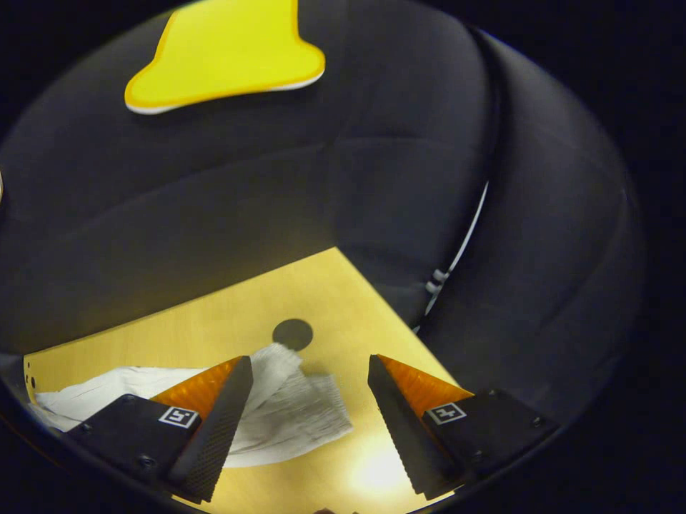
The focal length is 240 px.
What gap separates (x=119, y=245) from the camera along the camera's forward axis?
0.170 meters

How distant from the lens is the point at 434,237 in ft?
1.503

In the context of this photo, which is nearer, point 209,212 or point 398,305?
point 209,212

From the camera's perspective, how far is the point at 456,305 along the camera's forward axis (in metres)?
0.503

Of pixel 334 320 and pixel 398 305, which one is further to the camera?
pixel 398 305

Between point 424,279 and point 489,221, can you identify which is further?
point 424,279

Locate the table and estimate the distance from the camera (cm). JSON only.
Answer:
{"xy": [191, 335], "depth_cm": 27.0}

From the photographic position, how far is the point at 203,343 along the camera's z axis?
0.264 metres

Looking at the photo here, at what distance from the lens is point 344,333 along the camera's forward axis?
0.297 meters

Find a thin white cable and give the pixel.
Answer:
(468,235)

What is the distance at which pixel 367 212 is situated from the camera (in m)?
0.360

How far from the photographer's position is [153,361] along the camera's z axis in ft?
0.723

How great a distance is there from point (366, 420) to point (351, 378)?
6.6 cm

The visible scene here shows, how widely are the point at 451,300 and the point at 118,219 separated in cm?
64.5

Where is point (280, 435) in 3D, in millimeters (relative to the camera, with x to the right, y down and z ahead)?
(-59, 227, 175)

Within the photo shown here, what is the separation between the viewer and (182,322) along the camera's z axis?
285 mm

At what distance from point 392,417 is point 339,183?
0.941 ft

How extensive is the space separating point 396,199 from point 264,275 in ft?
0.879

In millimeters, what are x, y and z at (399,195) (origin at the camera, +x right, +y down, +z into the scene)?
(96, -114, 359)

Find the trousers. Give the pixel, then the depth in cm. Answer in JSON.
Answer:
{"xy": [295, 414], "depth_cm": 20.0}
